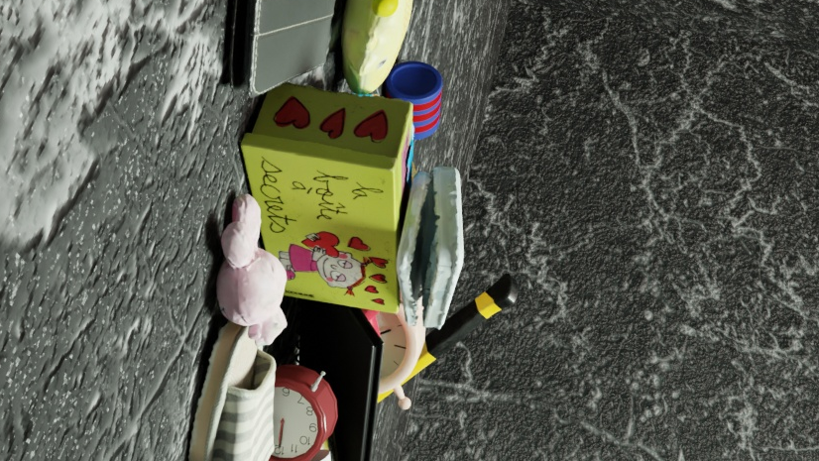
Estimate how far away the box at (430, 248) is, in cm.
80.6
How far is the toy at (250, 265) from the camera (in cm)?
67.8
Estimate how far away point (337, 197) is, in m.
0.721
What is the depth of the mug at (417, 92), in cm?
123.1
